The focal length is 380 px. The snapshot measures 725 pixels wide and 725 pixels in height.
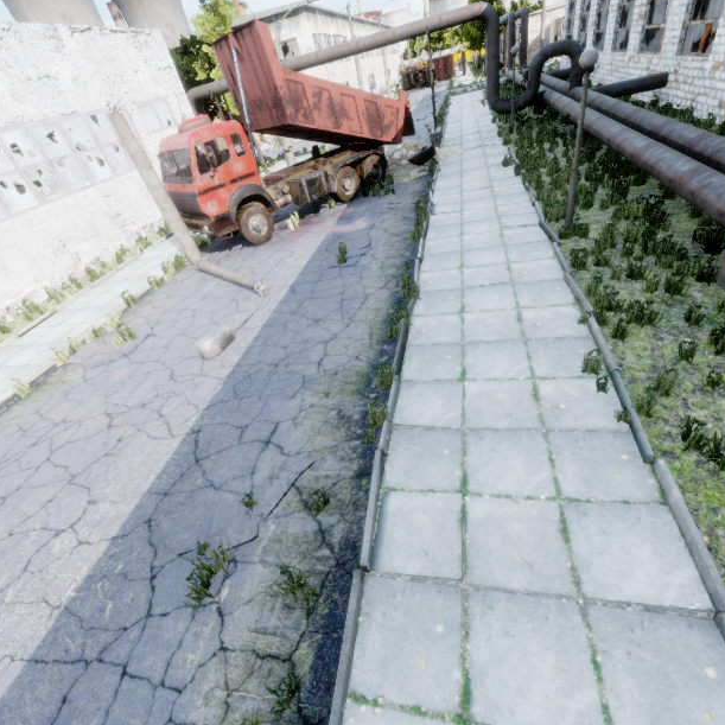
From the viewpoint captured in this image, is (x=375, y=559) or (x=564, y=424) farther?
(x=564, y=424)

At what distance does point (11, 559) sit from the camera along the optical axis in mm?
4979

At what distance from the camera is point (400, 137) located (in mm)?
15962

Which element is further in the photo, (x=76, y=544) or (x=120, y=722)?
(x=76, y=544)

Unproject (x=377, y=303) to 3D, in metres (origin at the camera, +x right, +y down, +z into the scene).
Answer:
(0.33, -1.31, 8.46)

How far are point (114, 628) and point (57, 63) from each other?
20155 mm

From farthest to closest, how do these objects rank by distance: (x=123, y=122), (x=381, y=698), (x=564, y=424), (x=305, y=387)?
1. (x=123, y=122)
2. (x=305, y=387)
3. (x=564, y=424)
4. (x=381, y=698)

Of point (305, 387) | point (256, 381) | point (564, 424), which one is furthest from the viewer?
point (256, 381)

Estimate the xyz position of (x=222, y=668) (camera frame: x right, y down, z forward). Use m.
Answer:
(-1.32, 2.88, 3.52)

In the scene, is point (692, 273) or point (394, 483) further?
point (692, 273)

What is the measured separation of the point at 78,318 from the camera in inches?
457

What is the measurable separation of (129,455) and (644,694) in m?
6.85

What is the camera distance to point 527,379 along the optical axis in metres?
5.69

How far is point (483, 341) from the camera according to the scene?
21.7 ft

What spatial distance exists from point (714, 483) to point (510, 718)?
10.2 feet

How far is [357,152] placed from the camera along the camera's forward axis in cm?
1578

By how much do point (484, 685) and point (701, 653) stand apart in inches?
66.5

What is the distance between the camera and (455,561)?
12.5 feet

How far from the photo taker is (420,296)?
8.31 m

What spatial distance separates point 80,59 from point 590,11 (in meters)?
31.1

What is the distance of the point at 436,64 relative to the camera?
6226 cm

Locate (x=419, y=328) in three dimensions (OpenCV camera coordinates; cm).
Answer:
(109, -66, 734)

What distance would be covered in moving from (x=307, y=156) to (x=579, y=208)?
2406cm
